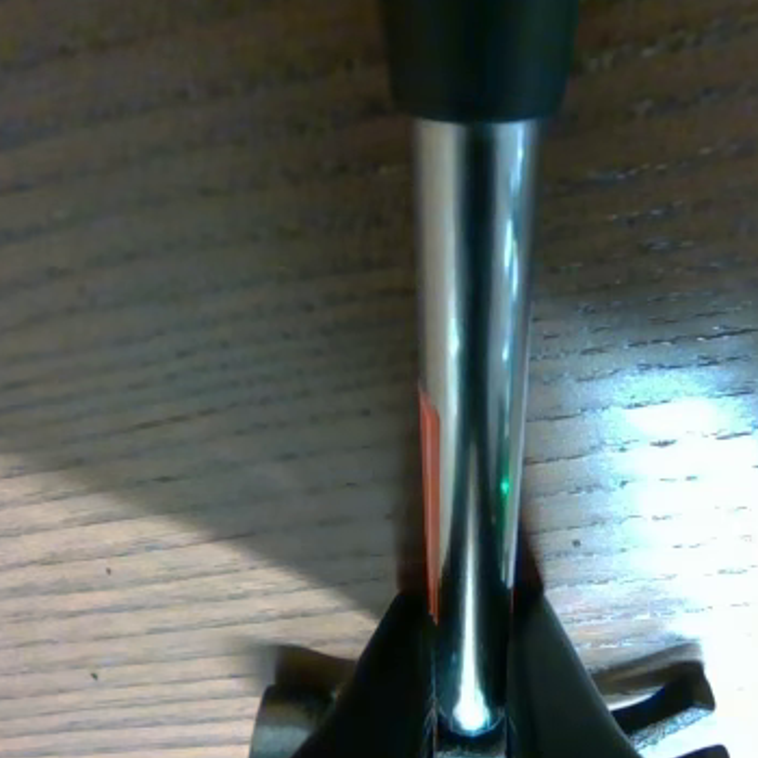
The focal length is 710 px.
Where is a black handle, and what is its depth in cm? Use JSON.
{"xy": [481, 42], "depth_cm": 4.9}
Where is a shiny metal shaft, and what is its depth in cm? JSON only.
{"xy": [477, 159], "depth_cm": 5.3}
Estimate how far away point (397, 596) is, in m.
0.09
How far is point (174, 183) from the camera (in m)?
0.06
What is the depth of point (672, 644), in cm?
10.0
